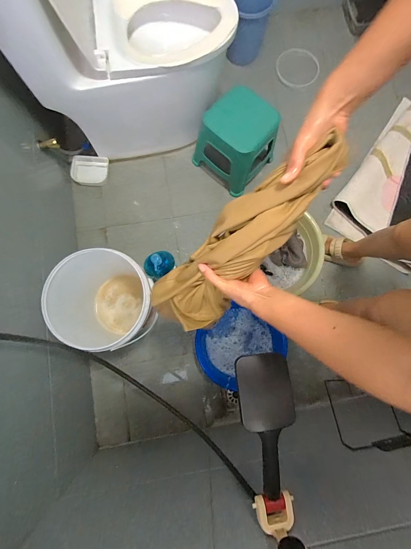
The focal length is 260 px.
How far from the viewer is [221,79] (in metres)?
0.970

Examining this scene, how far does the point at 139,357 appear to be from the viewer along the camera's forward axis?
101.2 cm

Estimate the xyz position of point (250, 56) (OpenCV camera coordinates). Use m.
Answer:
(0.207, -1.003, 1.202)

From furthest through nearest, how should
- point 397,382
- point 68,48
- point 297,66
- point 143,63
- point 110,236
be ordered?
point 297,66 → point 110,236 → point 143,63 → point 68,48 → point 397,382

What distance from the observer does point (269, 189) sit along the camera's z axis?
38.1 cm

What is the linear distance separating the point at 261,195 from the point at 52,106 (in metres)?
0.823

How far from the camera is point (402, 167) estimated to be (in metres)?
1.125

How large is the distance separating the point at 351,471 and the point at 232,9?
134.5 cm

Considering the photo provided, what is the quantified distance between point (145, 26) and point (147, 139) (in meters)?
0.351

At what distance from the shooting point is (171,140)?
3.676 ft

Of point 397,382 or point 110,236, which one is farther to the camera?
point 110,236

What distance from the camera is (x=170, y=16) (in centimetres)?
90.3

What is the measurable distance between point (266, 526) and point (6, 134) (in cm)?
132.4

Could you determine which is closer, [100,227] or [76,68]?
[76,68]

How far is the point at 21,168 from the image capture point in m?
1.034

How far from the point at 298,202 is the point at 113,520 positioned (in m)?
0.752

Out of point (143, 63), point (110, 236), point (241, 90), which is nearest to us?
point (143, 63)

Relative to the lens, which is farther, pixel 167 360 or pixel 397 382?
pixel 167 360

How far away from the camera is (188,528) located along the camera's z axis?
0.530m

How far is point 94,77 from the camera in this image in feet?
2.561

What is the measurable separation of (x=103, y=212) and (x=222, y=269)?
87.4cm

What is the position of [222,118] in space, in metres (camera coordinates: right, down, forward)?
(0.060, -0.549, 0.917)

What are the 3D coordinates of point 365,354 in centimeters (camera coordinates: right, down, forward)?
(17.9, 9.0, 29.2)
